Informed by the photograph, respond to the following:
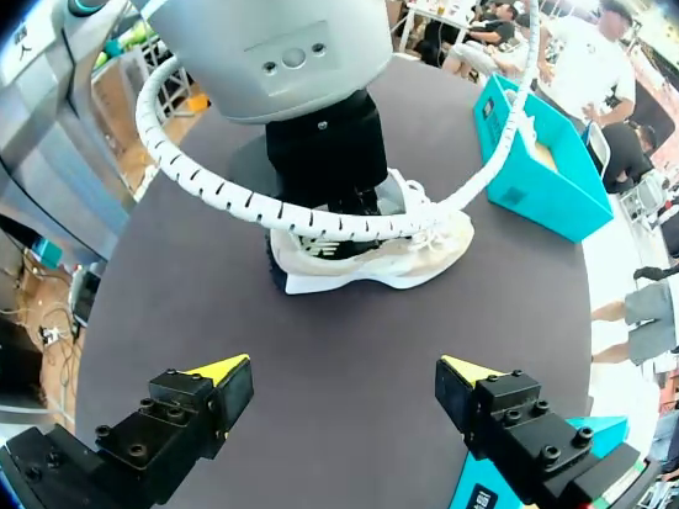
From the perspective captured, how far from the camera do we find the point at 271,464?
9.57 inches

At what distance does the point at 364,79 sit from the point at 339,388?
0.316m

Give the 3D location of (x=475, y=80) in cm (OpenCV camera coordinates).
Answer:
(151.0, -199.8, 215.8)

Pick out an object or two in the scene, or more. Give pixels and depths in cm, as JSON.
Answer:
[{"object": "teal cardboard shoebox", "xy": [544, 179], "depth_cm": 34.0}]

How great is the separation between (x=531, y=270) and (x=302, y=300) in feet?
1.365

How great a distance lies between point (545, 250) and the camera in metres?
0.415

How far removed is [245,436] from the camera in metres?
0.255

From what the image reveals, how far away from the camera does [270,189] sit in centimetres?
16.3

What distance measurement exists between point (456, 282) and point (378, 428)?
9.42 inches

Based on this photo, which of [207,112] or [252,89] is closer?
[252,89]

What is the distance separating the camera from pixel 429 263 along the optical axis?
0.321 metres

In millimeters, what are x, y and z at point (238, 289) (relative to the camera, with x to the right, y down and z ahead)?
(-138, 46, 334)

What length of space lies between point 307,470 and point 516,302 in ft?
1.357

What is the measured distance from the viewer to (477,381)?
0.074 m

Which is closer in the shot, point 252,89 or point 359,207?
point 252,89

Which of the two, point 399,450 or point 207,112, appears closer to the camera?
point 399,450

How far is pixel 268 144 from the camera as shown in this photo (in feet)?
0.427

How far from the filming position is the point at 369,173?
0.531ft
